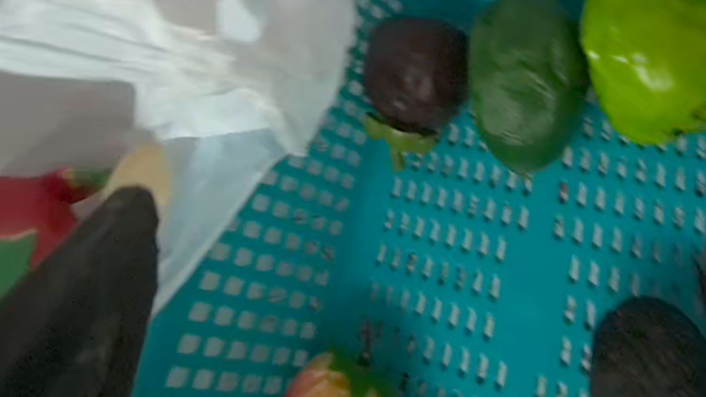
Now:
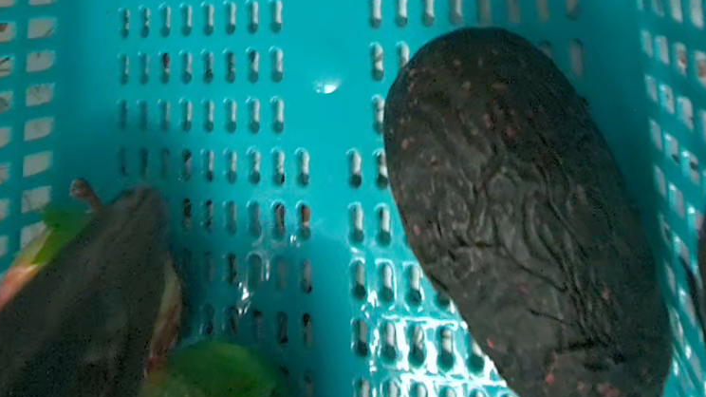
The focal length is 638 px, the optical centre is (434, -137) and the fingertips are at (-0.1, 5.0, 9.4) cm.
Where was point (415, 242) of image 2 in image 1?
out of view
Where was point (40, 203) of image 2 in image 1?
[305, 335]
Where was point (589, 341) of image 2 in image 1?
out of view
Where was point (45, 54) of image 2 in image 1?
[336, 224]
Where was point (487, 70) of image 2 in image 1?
[673, 328]
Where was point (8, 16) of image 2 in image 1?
[328, 188]
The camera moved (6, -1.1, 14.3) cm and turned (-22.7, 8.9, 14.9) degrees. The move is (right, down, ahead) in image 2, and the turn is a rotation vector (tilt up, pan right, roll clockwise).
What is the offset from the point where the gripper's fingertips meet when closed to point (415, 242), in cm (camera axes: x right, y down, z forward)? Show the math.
Match in image 1: out of view, so can't triangulate
Estimated depth ≈ 14.3 cm
Right of the camera ≈ -0.4 cm
Down from the camera ≈ 8.0 cm
Offset = (right, down, depth) - fingertips = (-0.4, 8.0, 14.3) - (-0.1, 5.0, 9.4) = (-0.3, 3.0, 4.9) cm
Would closing now pinch that exact spot? no
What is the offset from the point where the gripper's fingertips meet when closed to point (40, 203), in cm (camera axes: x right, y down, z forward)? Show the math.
Match in image 1: (305, 335)
Lens distortion: small
With the camera's turn undone = (305, 335) rotated by (22.7, -8.9, -14.9) degrees = (310, 54)
Shift in x = 310 - 40 = 270 px
Pixels from centre = 310 - 434 = -124 px
Depth = (focal length * move right - pixels from centre * move ahead) / shift = (638 * 6 - (-124) * 14.3) / 270 = (3828 - (-1773.2)) / 270 = 5601.2 / 270 = 20.7 cm
Right of the camera ≈ -12.8 cm
Down from the camera ≈ 10.4 cm
Offset = (right, down, depth) - fingertips = (-12.8, 10.4, 20.7) - (-0.1, 5.0, 9.4) = (-12.7, 5.4, 11.3) cm
Would closing now pinch that exact spot? no
